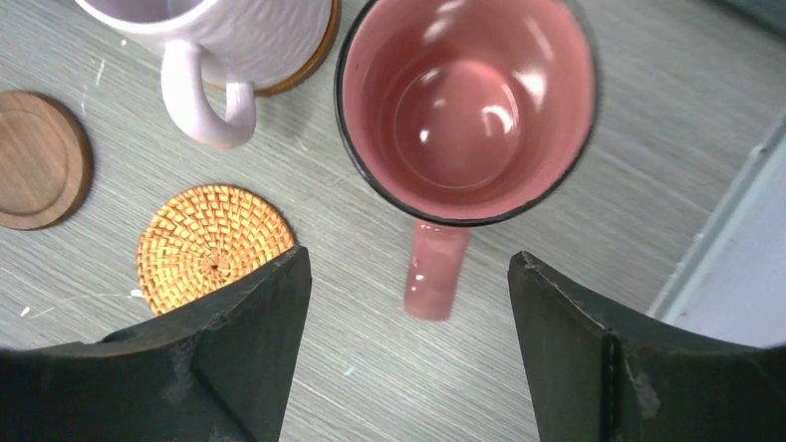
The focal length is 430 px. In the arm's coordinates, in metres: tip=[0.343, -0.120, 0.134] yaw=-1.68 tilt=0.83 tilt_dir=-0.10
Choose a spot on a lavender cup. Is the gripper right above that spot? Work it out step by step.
Lavender cup: at (219, 14)
Where the gripper would land: (414, 227)
Error right in the image ≈ -0.077 m
Error up in the image ≈ 0.096 m
Image right, in the arm's axes = (cos(yaw), sin(yaw)) = (cos(-1.68), sin(-1.68)) = (-0.109, -0.994)
Image up, in the arm's axes = (-sin(yaw), cos(yaw)) = (0.994, -0.109)
Move = error right × image right + error up × image up = -0.077 × (-0.109, -0.994) + 0.096 × (0.994, -0.109) = (0.104, 0.066) m
New position = tip + move = (0.343, -0.120) + (0.104, 0.066) = (0.447, -0.054) m
Length of the move = √(0.104² + 0.066²) = 0.123 m
Lined up (within 0.02 m)? 0.123 ≥ 0.02, so no
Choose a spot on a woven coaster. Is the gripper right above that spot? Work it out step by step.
Woven coaster: at (204, 238)
Where the gripper would land: (414, 227)
Error right in the image ≈ -0.133 m
Error up in the image ≈ -0.007 m
Image right, in the arm's axes = (cos(yaw), sin(yaw)) = (cos(-1.68), sin(-1.68)) = (-0.109, -0.994)
Image up, in the arm's axes = (-sin(yaw), cos(yaw)) = (0.994, -0.109)
Move = error right × image right + error up × image up = -0.133 × (-0.109, -0.994) + (-0.007) × (0.994, -0.109) = (0.008, 0.133) m
New position = tip + move = (0.343, -0.120) + (0.008, 0.133) = (0.351, 0.013) m
Length of the move = √(0.008² + 0.133²) = 0.133 m
Lined up (within 0.02 m)? 0.133 ≥ 0.02, so no
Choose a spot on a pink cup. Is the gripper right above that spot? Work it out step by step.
Pink cup: at (463, 104)
Where the gripper would land: (414, 227)
Error right in the image ≈ 0.028 m
Error up in the image ≈ 0.072 m
Image right, in the arm's axes = (cos(yaw), sin(yaw)) = (cos(-1.68), sin(-1.68)) = (-0.109, -0.994)
Image up, in the arm's axes = (-sin(yaw), cos(yaw)) = (0.994, -0.109)
Move = error right × image right + error up × image up = 0.028 × (-0.109, -0.994) + 0.072 × (0.994, -0.109) = (0.069, -0.036) m
New position = tip + move = (0.343, -0.120) + (0.069, -0.036) = (0.412, -0.156) m
Length of the move = √(0.069² + (-0.036)²) = 0.078 m
Lined up (within 0.02 m)? 0.078 ≥ 0.02, so no
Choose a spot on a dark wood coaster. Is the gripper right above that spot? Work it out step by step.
Dark wood coaster: at (35, 158)
Where the gripper would land: (414, 227)
Error right in the image ≈ -0.244 m
Error up in the image ≈ 0.046 m
Image right, in the arm's axes = (cos(yaw), sin(yaw)) = (cos(-1.68), sin(-1.68)) = (-0.109, -0.994)
Image up, in the arm's axes = (-sin(yaw), cos(yaw)) = (0.994, -0.109)
Move = error right × image right + error up × image up = -0.244 × (-0.109, -0.994) + 0.046 × (0.994, -0.109) = (0.072, 0.238) m
New position = tip + move = (0.343, -0.120) + (0.072, 0.238) = (0.415, 0.118) m
Length of the move = √(0.072² + 0.238²) = 0.249 m
Lined up (within 0.02 m)? 0.249 ≥ 0.02, so no
